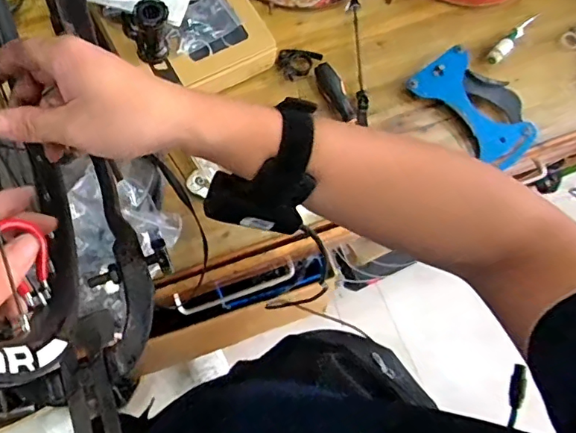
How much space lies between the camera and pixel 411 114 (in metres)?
0.817

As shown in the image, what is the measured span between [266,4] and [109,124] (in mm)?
635

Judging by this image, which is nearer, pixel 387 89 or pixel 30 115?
pixel 30 115

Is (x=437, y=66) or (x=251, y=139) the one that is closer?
(x=251, y=139)

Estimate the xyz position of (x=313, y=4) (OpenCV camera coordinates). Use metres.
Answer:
(0.039, -0.354, 0.817)

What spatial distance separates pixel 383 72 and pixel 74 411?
69.6 centimetres

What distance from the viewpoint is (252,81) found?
2.575 feet

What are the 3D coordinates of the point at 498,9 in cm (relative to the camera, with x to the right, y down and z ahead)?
(35.3, -35.7, 89.4)

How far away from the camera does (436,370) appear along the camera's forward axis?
5.132ft

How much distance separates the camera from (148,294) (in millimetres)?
333

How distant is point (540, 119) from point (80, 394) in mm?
899

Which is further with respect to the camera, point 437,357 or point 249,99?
point 437,357

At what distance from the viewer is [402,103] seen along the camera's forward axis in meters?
0.826

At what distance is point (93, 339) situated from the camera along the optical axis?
0.316 m

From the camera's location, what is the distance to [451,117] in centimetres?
81.8

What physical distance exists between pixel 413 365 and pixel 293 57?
3.605ft

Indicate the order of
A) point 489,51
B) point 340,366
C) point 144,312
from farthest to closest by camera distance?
point 489,51 > point 340,366 > point 144,312

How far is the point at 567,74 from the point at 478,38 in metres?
0.166

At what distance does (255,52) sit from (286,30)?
116 millimetres

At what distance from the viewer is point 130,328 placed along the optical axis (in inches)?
12.63

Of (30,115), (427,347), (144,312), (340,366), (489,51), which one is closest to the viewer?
(30,115)

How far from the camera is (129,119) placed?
0.909ft

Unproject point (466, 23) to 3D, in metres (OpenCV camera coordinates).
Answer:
(0.292, -0.325, 0.867)
